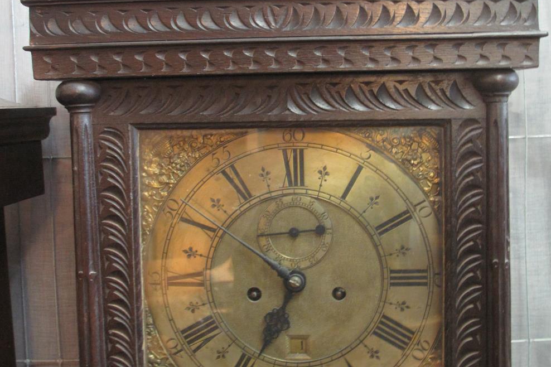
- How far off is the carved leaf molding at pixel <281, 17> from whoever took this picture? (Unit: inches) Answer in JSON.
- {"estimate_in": 33.2}
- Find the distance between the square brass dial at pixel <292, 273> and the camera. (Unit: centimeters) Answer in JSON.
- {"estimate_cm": 88.7}
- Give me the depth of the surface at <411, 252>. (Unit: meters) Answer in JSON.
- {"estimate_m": 0.883}
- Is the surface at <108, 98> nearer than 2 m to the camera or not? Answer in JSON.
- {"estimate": true}
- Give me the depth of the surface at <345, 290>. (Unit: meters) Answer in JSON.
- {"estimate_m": 0.889}
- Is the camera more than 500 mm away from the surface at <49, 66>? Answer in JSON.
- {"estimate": true}
